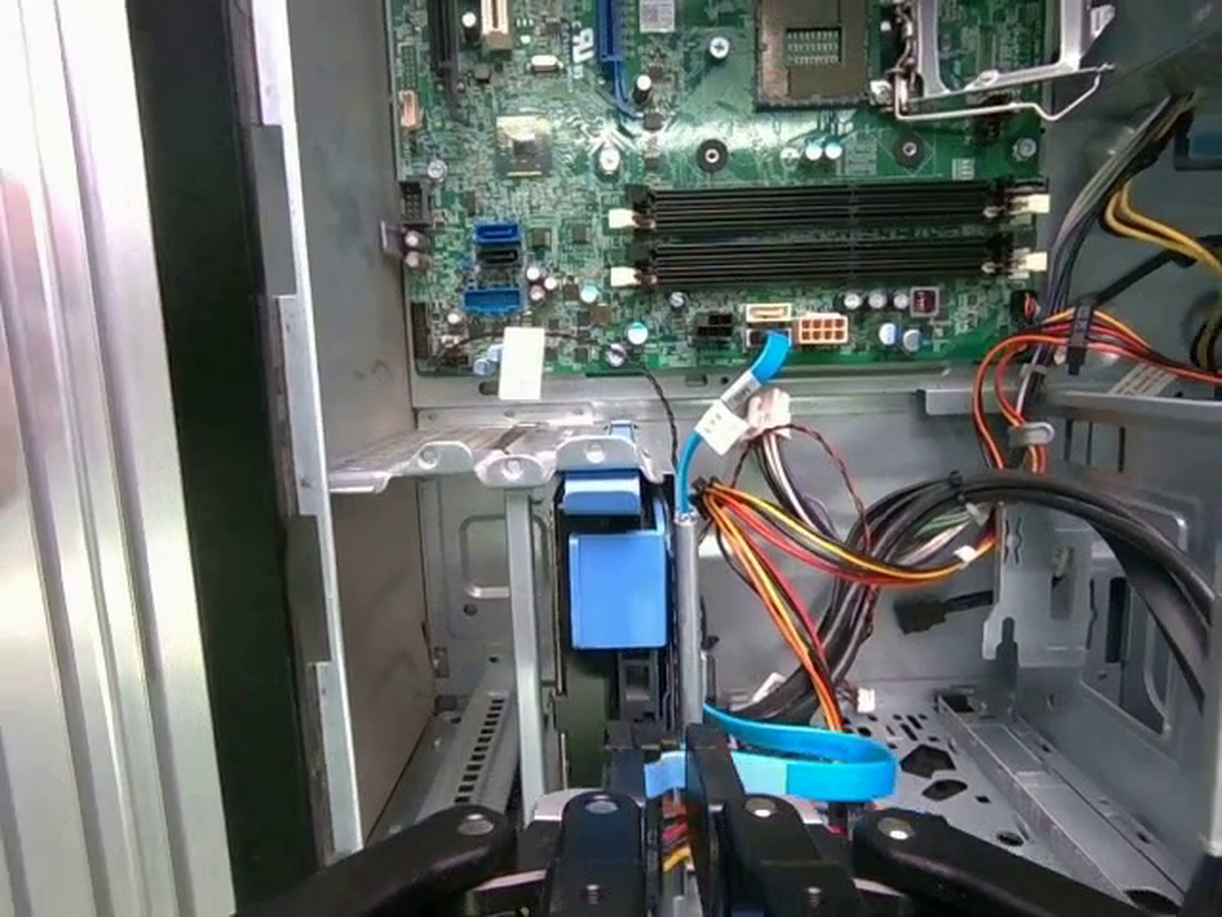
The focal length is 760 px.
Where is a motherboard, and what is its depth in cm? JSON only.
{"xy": [659, 182], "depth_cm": 29.1}
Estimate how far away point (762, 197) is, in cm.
28.7
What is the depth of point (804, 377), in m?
0.309
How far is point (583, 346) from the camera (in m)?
0.300
